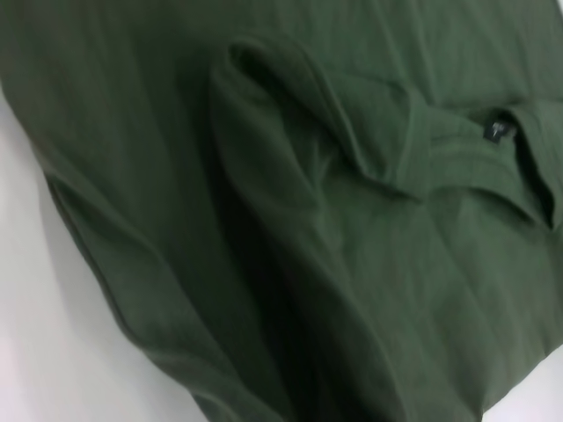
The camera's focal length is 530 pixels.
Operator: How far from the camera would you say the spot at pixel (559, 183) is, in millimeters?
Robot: 390 mm
